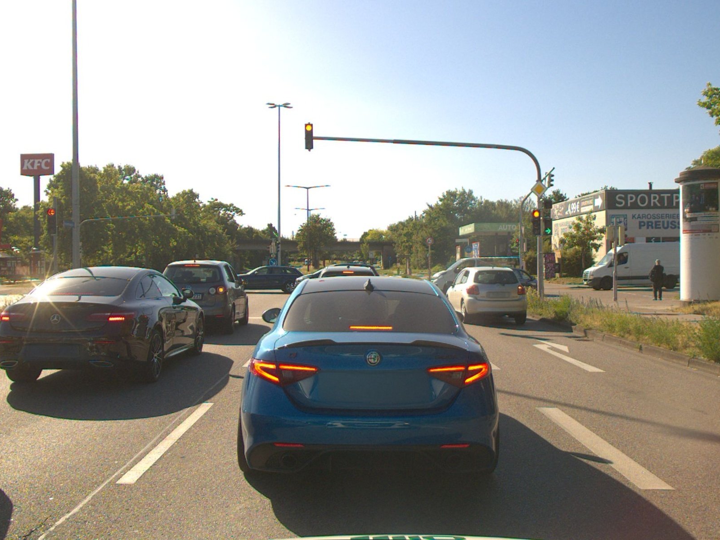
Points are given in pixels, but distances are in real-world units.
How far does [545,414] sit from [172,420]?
382cm

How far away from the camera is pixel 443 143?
973 inches

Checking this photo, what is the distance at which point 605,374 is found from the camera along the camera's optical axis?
10.6 meters

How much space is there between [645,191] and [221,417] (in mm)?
53718

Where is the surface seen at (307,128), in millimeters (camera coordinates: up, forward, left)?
(4536, 24331, 1765)

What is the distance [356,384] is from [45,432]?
358 cm

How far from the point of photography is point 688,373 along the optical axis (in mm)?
10941

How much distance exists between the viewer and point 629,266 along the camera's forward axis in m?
41.8

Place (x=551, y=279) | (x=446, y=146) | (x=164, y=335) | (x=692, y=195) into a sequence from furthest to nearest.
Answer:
(x=551, y=279) → (x=446, y=146) → (x=692, y=195) → (x=164, y=335)

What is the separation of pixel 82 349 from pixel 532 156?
19264mm

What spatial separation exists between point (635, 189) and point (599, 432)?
172ft

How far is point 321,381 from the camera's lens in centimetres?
463

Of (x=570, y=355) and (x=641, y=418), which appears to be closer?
(x=641, y=418)

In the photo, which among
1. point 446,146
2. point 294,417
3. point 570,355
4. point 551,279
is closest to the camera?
point 294,417

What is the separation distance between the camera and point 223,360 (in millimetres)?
11604

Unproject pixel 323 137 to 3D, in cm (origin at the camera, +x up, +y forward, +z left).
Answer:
(428, 2463, 125)

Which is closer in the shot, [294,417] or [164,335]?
[294,417]

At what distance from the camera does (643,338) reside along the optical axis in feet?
47.4

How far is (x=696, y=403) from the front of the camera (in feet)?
27.7

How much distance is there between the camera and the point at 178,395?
28.0 feet

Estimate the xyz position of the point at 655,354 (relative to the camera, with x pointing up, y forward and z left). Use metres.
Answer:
(-1.48, 13.24, -5.41)

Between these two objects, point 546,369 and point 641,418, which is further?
point 546,369

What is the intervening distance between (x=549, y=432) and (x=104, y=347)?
5128 mm
